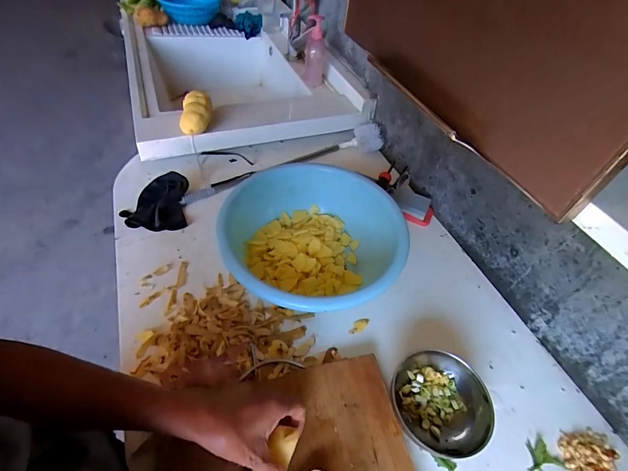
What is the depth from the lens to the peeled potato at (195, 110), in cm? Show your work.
Edges: (195, 90), (195, 135)
Physical size across the line of sight ≈ 10.6 cm
Size in the image = 135 - 90 = 45 px
Focal length ≈ 340 px
Distance = focal length * physical size / size in the image = 340 * 10.6 / 45 = 80.1 cm
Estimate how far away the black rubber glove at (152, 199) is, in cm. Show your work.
Edges: (118, 214), (184, 214)
Physical size across the line of sight ≈ 14.5 cm
Size in the image = 184 - 118 = 66 px
Distance = focal length * physical size / size in the image = 340 * 14.5 / 66 = 74.7 cm
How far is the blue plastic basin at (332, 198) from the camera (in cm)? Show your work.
Edges: (215, 237), (409, 237)
Physical size across the line of sight ≈ 37.3 cm
Size in the image = 409 - 215 = 194 px
Distance = focal length * physical size / size in the image = 340 * 37.3 / 194 = 65.4 cm
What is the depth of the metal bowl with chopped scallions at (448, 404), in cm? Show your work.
Edges: (444, 351), (444, 458)
Physical size across the line of sight ≈ 16.0 cm
Size in the image = 458 - 351 = 107 px
Distance = focal length * physical size / size in the image = 340 * 16.0 / 107 = 50.8 cm
